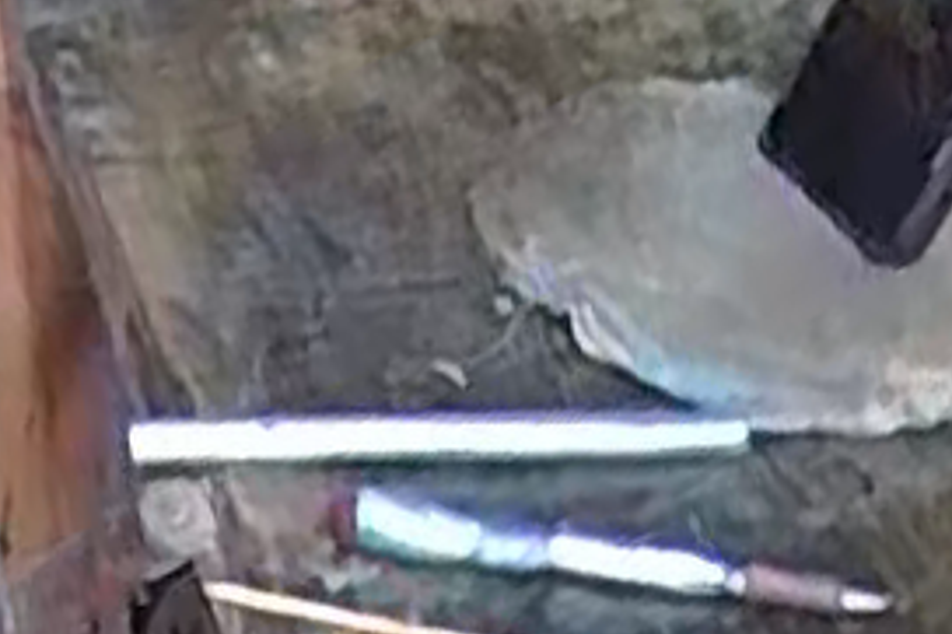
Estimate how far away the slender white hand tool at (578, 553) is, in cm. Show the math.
Opposite edges: (331, 509), (880, 614)
True span across the line of sight ~ 13.5 cm
Apparent span = sqrt((880 - 331)**2 + (614 - 509)**2) = 559 px
Focal length ~ 2150 px
Distance from the camera = focal length * true span / apparent span = 2150 * 13.5 / 559 = 51.9 cm
